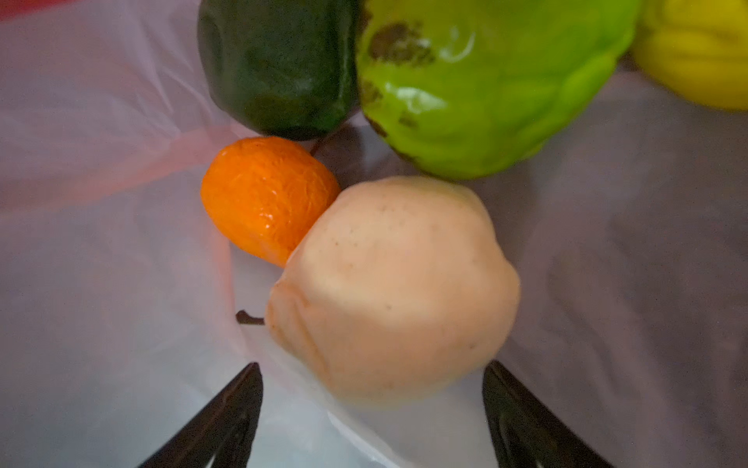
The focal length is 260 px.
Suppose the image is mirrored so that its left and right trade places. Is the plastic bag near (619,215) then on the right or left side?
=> left
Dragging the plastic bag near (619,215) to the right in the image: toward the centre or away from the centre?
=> away from the centre
